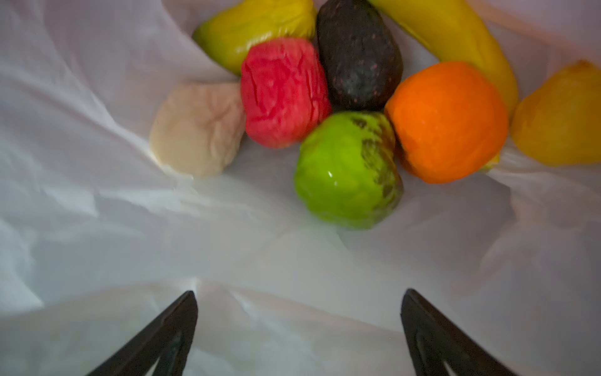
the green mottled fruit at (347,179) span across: 0.07 metres
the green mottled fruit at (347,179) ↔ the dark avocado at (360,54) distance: 0.08 metres
